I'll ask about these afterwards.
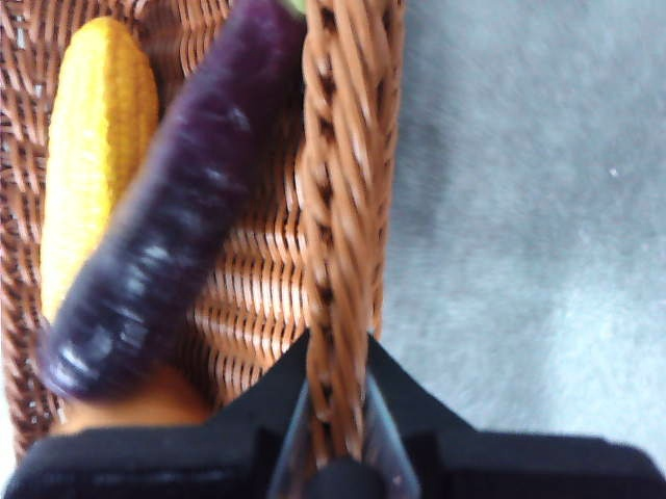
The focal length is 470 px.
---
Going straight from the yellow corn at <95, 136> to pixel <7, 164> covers 7.3cm.
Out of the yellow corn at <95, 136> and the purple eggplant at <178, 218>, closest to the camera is the purple eggplant.
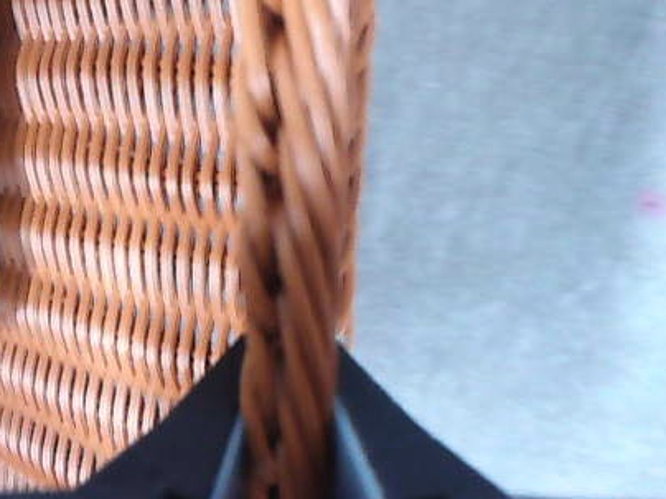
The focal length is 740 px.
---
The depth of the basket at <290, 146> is 9.4cm.
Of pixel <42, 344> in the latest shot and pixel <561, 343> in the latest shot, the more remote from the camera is pixel <561, 343> in the latest shot.
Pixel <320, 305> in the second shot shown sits 9.8cm from the camera.
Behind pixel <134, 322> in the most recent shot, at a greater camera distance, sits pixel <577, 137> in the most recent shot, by 8.4cm.
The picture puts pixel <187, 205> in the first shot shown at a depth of 13.5cm.
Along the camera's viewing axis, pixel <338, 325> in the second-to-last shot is 9.8cm out.
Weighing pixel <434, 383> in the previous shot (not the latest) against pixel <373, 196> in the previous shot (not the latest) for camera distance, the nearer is pixel <373, 196> in the previous shot (not the latest).
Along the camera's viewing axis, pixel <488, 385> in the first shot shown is 17.0cm out.
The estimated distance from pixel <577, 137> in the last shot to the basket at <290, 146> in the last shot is 21.1cm.
